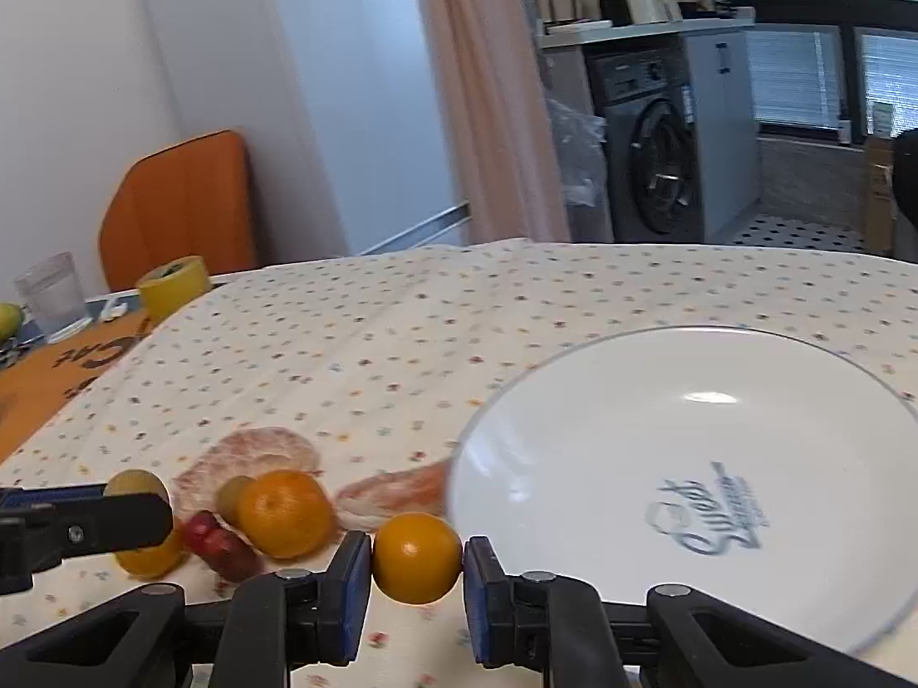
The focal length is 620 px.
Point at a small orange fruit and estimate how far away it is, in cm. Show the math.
Position in the image: (415, 556)
Edges: (417, 512), (417, 605)
Apparent size = 605 - 512 = 93 px
Actual size: about 2.2 cm
Depth = focal length * actual size / apparent size = 620 * 2.2 / 93 = 14.7 cm
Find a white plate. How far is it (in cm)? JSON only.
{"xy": [702, 482], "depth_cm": 25.6}
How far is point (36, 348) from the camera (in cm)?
71.0
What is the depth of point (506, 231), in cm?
131.9
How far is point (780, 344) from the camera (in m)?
0.27
